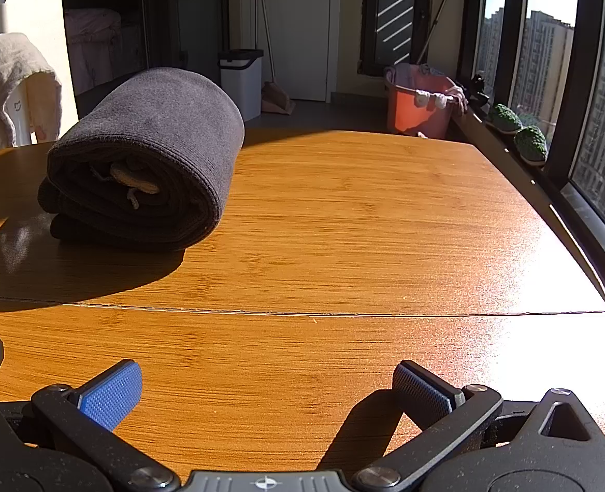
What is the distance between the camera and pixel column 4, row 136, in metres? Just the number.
0.406
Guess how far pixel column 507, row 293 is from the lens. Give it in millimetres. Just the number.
205
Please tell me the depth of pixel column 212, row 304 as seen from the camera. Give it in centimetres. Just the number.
18.5
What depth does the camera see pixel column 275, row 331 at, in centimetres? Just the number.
17.4
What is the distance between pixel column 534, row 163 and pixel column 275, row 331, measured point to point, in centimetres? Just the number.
141.4
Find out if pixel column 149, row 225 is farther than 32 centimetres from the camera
No.
